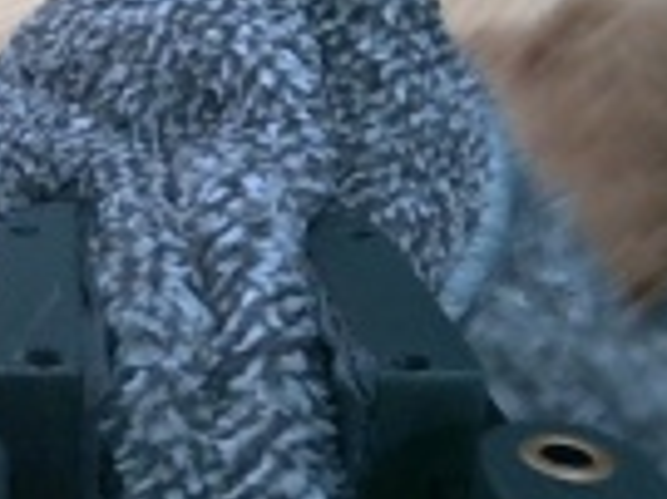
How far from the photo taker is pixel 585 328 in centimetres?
13.1

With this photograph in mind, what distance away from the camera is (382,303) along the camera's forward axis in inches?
3.67

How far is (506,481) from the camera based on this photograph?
0.246 feet

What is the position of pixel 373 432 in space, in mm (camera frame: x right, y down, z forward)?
(3, 14, 84)

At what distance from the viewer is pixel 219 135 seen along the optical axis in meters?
0.112

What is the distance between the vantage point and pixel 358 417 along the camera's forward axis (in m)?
0.086

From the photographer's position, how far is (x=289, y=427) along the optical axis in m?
0.088

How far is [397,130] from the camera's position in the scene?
0.126 meters

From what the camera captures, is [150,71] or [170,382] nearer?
[170,382]

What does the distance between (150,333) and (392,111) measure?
0.048m

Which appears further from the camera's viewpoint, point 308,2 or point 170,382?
point 308,2

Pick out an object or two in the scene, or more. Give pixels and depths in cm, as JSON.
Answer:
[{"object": "cloth", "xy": [229, 66], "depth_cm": 11.7}]

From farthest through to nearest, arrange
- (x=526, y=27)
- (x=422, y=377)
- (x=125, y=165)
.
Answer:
(x=526, y=27), (x=125, y=165), (x=422, y=377)

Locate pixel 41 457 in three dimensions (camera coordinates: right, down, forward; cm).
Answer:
(-2.2, 1.6, 7.8)

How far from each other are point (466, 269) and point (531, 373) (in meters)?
0.013

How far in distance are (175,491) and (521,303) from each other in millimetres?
57

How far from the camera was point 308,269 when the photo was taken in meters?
0.099
